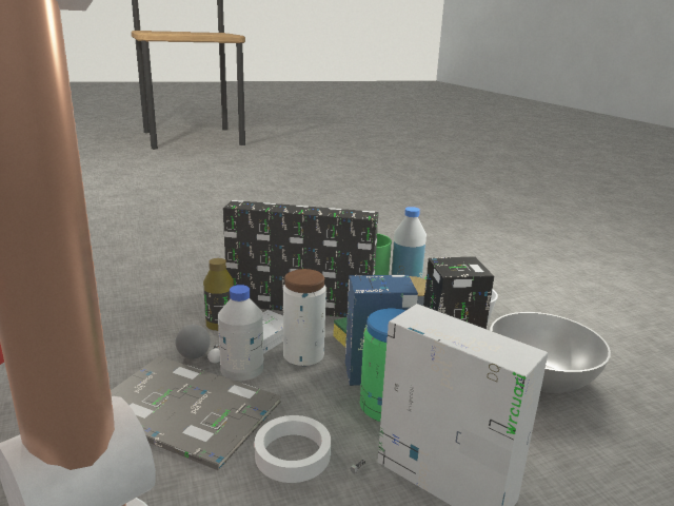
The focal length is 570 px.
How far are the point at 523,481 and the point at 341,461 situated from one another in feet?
0.761

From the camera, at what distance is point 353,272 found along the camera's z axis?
1.056 meters

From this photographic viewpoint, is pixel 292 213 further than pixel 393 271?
No

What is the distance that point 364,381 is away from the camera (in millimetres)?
805

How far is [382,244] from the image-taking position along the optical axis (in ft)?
4.042

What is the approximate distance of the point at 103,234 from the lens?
1.461 meters

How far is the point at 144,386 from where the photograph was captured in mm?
855

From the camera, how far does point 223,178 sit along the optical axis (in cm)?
200.6

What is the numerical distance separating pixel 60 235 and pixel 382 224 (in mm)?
1241

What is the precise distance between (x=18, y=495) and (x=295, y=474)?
0.315 metres

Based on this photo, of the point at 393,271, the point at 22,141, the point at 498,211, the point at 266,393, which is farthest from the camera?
the point at 498,211

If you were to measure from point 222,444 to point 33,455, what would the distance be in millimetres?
291

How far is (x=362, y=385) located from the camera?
2.672 feet

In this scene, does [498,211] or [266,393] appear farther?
[498,211]

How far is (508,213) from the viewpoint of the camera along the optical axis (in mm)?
1745

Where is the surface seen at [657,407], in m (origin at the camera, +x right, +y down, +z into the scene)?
(0.491, 0.236, 0.866)

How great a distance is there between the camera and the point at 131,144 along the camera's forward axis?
2.469m

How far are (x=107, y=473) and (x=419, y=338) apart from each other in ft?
1.116

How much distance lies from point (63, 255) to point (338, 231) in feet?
2.099

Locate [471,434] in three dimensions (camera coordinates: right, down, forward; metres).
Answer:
(0.149, 0.201, 0.626)

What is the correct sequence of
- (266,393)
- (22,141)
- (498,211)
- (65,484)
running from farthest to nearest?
(498,211) → (266,393) → (65,484) → (22,141)

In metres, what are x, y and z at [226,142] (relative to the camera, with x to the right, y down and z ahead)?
(-0.502, -0.502, 2.581)

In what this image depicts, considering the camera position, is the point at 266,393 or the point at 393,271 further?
the point at 393,271
